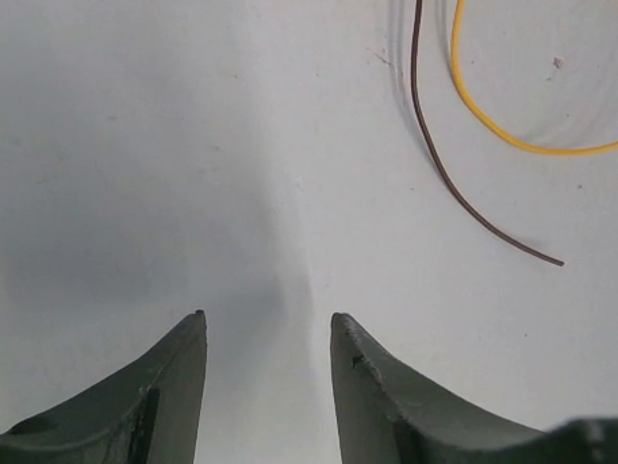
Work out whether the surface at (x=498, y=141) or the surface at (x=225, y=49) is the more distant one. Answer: the surface at (x=498, y=141)
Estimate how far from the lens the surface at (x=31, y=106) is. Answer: about 5.6 inches
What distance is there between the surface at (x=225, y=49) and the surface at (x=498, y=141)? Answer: about 4.0 inches
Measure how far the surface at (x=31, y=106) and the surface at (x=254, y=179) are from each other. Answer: about 2.6 inches
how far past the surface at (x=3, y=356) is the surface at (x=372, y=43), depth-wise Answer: about 1.3 inches
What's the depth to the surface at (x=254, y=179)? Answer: about 6.5 inches
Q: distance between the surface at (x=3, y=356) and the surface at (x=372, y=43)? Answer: about 5.8 inches
